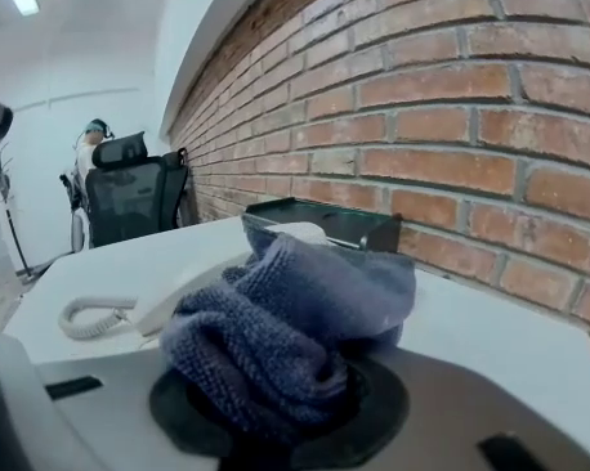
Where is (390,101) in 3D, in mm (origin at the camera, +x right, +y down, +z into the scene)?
(153, -209, 253)

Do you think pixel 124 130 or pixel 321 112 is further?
pixel 124 130

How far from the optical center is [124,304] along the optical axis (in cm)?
18.5

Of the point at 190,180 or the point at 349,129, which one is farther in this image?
the point at 190,180

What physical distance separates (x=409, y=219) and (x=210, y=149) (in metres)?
0.973

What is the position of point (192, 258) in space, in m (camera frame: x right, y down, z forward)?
(-0.194, 0.044, 0.341)

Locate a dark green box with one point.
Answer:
(321, 220)

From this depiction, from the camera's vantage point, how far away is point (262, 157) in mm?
561

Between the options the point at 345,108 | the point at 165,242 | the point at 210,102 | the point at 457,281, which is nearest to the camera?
the point at 457,281

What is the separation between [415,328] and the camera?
0.180 metres

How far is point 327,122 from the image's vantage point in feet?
1.163

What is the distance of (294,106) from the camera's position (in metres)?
0.409

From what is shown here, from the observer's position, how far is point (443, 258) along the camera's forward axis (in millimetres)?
255

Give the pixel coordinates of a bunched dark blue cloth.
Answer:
[284, 324]

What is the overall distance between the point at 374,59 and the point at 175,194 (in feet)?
4.712

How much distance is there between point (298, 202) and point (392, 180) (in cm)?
21.0

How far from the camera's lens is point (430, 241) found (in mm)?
266

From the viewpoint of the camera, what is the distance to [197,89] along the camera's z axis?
906mm

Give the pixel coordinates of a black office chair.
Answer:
(133, 192)

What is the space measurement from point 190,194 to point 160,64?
4.797 feet
